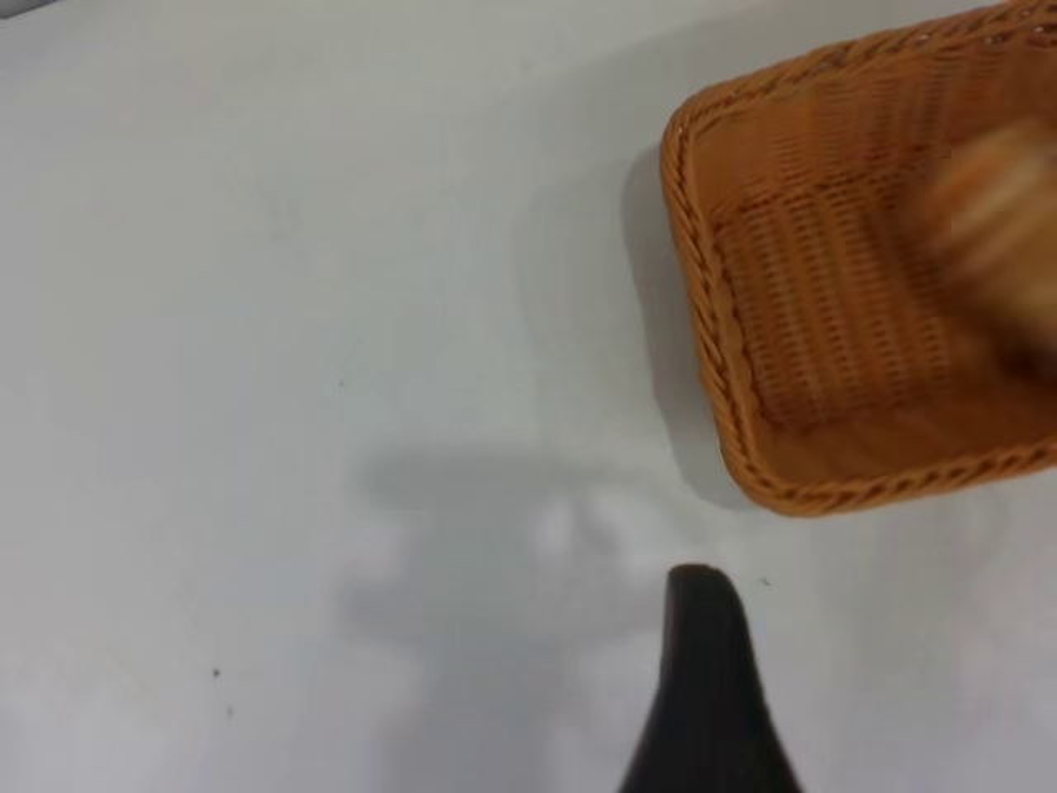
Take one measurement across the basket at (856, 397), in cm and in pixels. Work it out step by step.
Physical size ≈ 20.7 cm
Edges: (848, 44), (943, 491)
Apparent size = √((943 - 848)² + (491 - 44)²) = 457 px
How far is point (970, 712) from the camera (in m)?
0.533
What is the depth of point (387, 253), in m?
0.546
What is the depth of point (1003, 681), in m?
0.536
